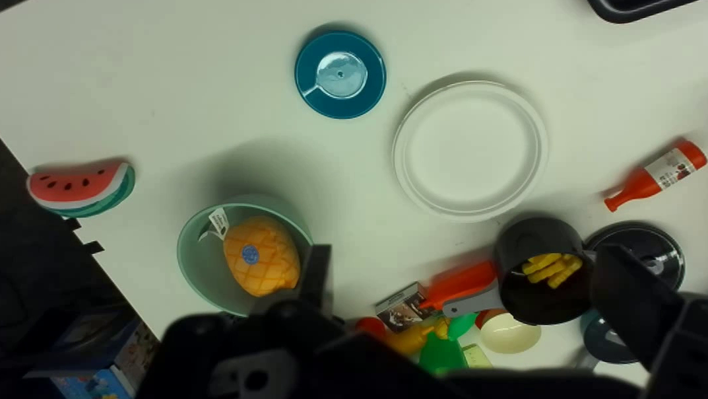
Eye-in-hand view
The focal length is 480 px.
From where this photo was taken, how far away is the bowl @ (198, 271) (centimetres)? No need to be exact. roughly 59 cm
please estimate depth for the spot at pixel (304, 199)
In centimetres, please. No need to be exact. roughly 62 cm
Compute the depth of the spot at pixel (648, 18) in camera coordinates. In centimetres, please. No need to be exact. roughly 47 cm
